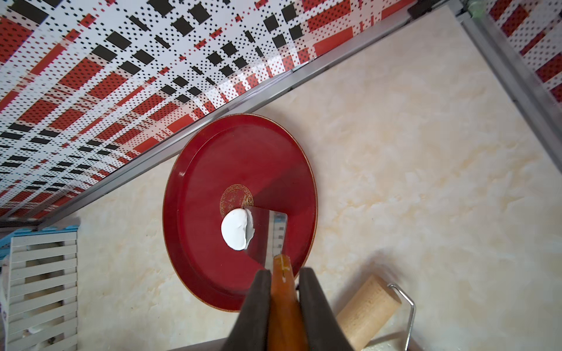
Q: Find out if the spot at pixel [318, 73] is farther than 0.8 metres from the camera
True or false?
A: false
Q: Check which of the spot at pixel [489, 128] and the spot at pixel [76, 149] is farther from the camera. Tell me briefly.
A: The spot at pixel [76, 149], it's more distant.
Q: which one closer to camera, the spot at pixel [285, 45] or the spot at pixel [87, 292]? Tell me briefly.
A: Going with the spot at pixel [285, 45].
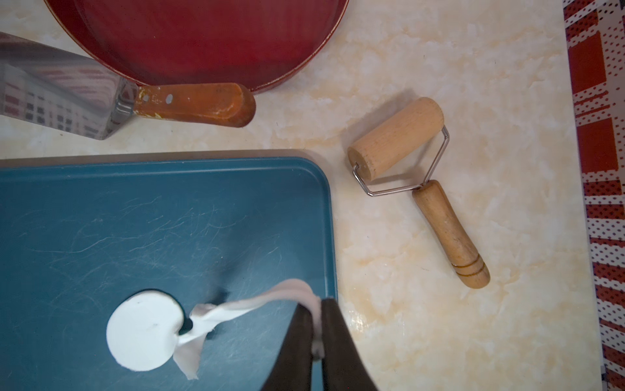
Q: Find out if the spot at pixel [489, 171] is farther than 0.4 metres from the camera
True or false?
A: false
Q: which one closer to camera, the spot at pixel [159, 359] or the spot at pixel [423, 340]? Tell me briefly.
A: Going with the spot at pixel [159, 359].
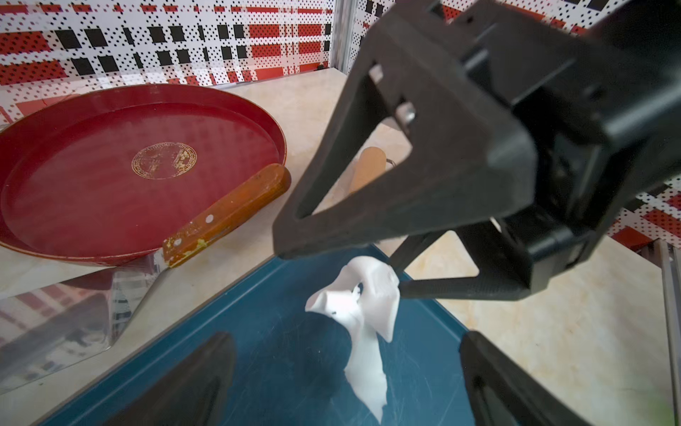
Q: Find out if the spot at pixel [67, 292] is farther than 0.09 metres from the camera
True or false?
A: true
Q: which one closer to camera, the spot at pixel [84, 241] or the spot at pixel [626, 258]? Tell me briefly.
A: Going with the spot at pixel [84, 241].
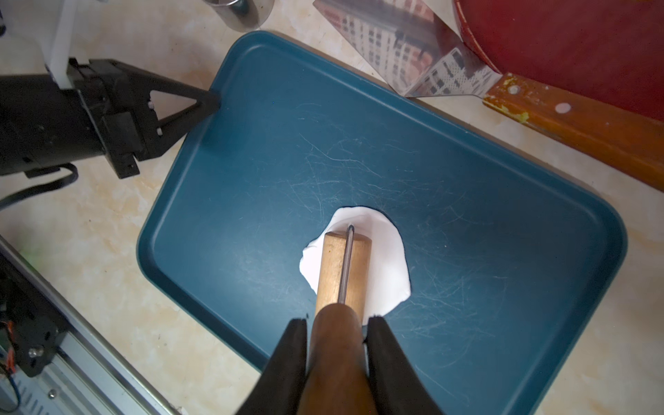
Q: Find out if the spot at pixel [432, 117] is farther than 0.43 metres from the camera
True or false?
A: false
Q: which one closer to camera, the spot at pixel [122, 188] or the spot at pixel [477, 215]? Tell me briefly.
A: Going with the spot at pixel [477, 215].
